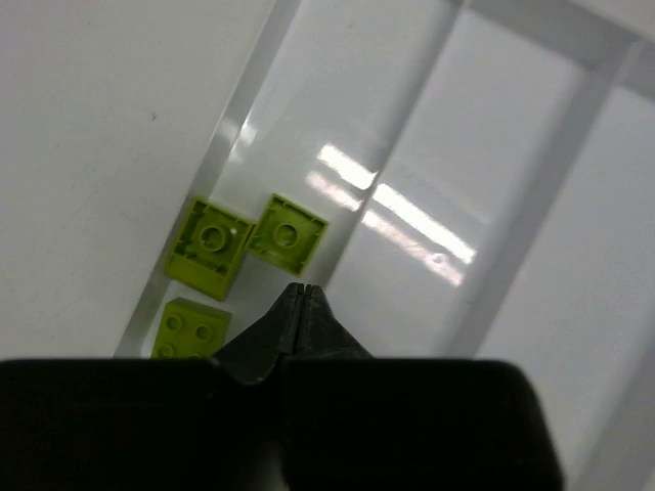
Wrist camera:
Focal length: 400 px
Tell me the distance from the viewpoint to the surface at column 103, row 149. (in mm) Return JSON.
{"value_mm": 223}
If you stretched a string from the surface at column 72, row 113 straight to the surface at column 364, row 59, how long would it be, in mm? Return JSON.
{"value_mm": 165}
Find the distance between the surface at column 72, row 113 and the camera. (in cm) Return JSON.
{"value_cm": 22.3}
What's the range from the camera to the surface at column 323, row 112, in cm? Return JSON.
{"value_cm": 21.8}
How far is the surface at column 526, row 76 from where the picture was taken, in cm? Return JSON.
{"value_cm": 21.6}
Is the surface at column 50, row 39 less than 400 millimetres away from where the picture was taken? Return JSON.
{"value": true}
